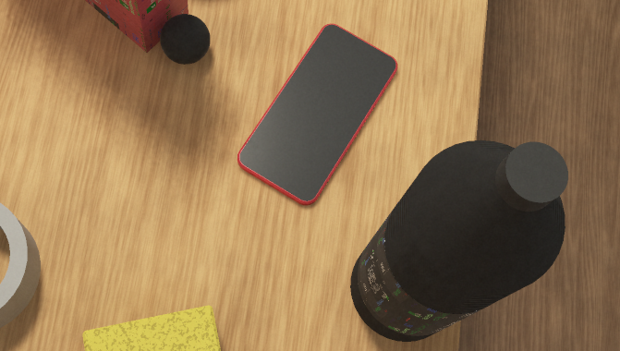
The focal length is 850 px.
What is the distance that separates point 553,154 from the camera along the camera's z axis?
40.4 cm

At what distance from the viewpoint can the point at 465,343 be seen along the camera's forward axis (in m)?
1.419

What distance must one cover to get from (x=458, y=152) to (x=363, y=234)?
249 millimetres

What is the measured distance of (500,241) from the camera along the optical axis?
0.433 m

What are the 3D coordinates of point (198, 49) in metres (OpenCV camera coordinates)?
(-0.094, -0.106, 0.707)

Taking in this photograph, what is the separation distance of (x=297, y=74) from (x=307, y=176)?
0.306 feet

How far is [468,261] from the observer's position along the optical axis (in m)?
0.449

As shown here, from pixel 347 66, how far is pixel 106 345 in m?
0.311

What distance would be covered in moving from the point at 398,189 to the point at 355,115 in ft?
0.240

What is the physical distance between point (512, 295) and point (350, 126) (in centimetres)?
82.6

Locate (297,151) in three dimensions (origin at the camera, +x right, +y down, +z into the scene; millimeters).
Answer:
(-11, -21, 714)

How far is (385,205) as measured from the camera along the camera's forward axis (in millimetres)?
716

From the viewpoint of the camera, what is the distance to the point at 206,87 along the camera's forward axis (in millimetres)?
732

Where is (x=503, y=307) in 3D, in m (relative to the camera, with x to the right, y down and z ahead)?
(0.325, 0.222, 1.444)

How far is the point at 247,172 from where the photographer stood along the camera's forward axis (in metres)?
0.711

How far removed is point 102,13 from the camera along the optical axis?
2.424 feet

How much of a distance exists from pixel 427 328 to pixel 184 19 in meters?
0.319

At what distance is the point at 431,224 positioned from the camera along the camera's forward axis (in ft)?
1.496
